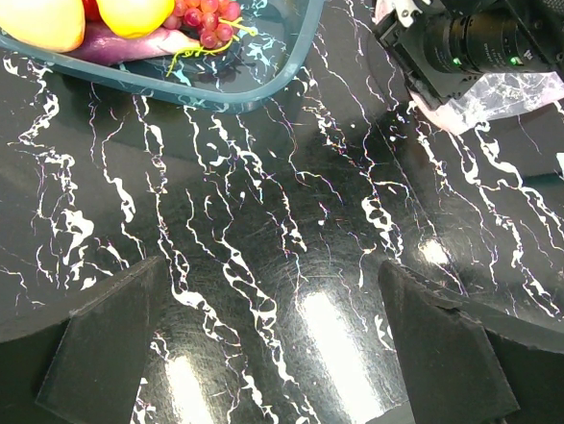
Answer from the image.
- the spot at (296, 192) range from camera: 415 millimetres.
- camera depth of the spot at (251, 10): 484 millimetres.
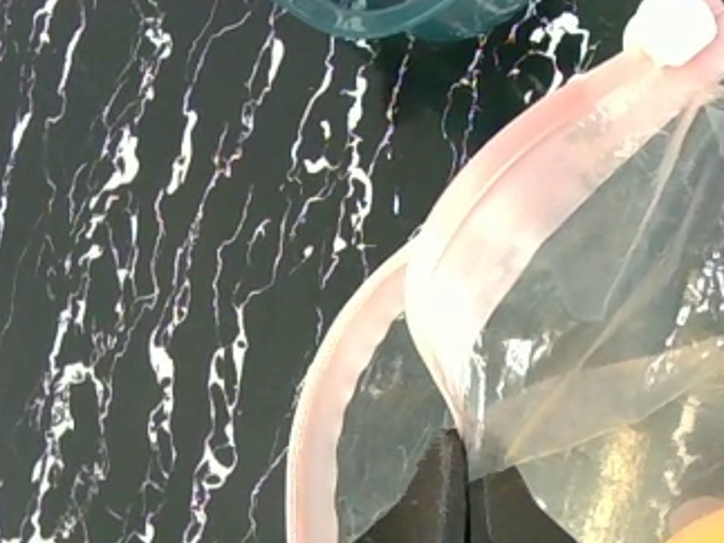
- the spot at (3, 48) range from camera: 707 millimetres.
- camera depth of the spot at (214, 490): 489 millimetres.
